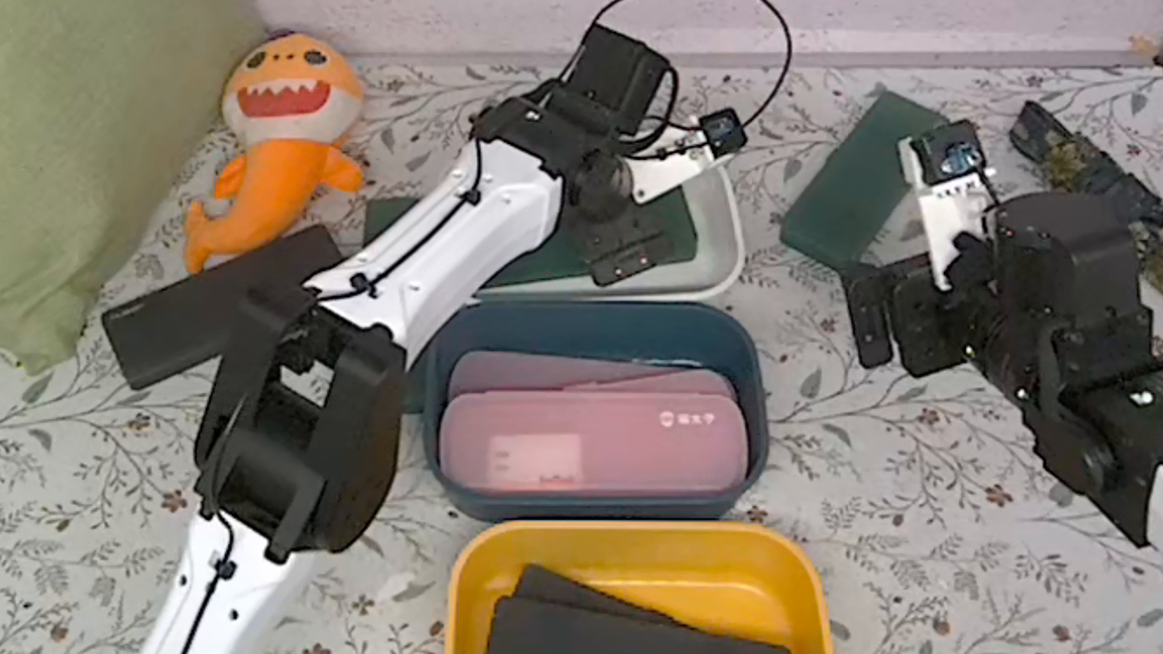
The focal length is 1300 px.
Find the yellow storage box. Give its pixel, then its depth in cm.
(582, 651), 83.4 cm
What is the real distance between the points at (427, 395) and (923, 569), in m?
0.37
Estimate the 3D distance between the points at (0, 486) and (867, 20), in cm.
87.9
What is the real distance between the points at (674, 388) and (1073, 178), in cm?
42.4
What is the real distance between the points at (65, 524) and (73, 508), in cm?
1.2
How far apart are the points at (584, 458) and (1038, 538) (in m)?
0.34
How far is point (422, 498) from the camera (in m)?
0.96
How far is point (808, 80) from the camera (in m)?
1.24
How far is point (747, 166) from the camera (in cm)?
116.8
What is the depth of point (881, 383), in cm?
101.9
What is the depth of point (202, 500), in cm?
67.7
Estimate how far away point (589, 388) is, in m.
0.95
